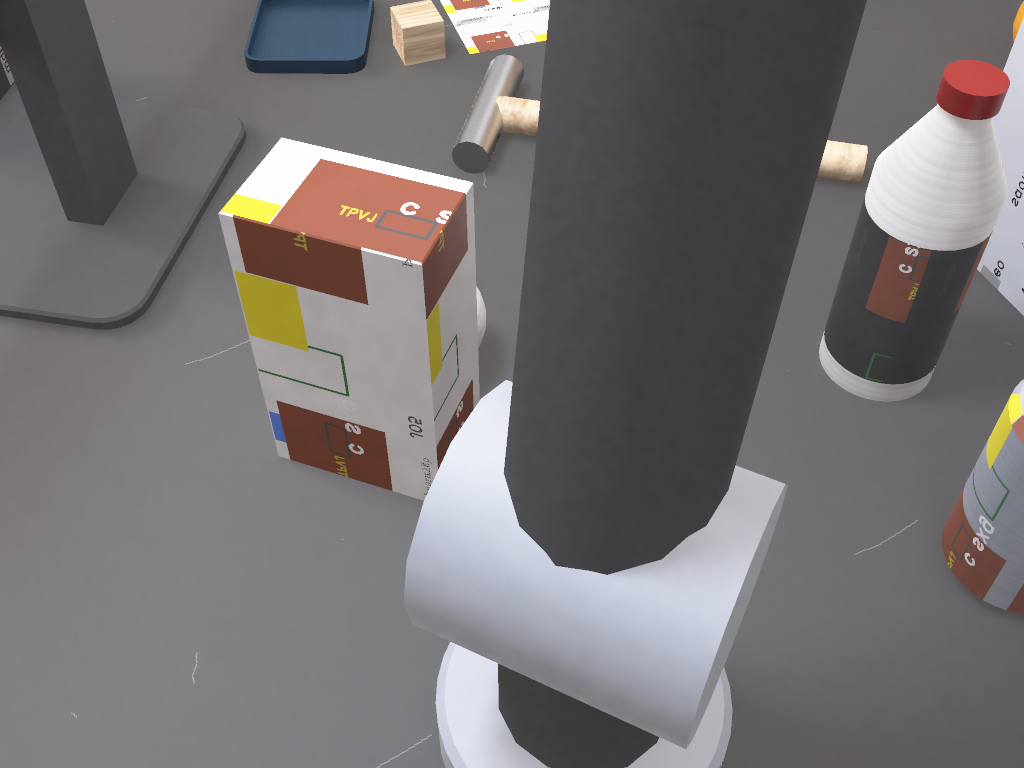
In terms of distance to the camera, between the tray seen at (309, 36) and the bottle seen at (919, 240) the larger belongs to the tray.
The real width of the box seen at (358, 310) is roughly four inches.
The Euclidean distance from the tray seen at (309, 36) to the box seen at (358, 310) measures nineteen inches.
